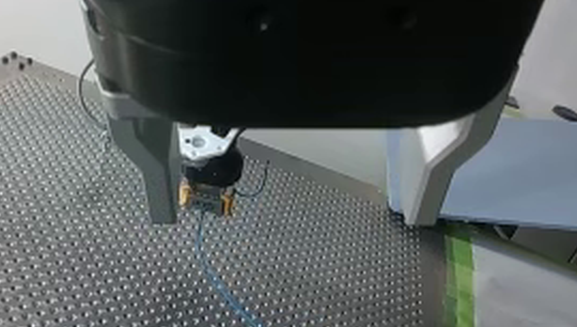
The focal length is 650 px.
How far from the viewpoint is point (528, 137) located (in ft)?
4.444

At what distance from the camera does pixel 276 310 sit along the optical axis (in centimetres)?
77.9

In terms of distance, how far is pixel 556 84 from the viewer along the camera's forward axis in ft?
5.091

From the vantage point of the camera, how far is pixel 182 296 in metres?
0.748

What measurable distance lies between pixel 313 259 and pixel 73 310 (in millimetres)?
342

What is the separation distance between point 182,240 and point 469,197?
20.36 inches

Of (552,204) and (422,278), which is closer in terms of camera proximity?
(422,278)

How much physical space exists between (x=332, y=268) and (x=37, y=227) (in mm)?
390

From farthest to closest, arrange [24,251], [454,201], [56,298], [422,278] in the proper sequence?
[454,201] → [422,278] → [24,251] → [56,298]

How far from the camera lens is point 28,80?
3.508 ft

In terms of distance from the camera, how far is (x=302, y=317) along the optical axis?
30.91 inches

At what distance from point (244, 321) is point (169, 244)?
0.149 metres

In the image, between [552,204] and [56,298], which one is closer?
[56,298]

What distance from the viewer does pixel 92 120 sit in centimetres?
102.3

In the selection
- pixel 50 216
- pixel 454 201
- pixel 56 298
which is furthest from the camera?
pixel 454 201

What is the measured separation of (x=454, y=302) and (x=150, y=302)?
0.434 metres

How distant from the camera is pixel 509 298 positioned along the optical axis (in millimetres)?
980

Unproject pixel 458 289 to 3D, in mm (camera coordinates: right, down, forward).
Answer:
(243, 181, 948)

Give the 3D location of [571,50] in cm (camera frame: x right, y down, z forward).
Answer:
(63.0, -25.2, 150.8)

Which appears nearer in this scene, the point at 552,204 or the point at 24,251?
the point at 24,251

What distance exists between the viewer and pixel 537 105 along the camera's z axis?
5.197ft

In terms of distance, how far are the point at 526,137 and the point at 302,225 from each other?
0.623 metres

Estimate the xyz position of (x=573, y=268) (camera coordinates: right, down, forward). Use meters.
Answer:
(0.478, 0.177, 1.129)
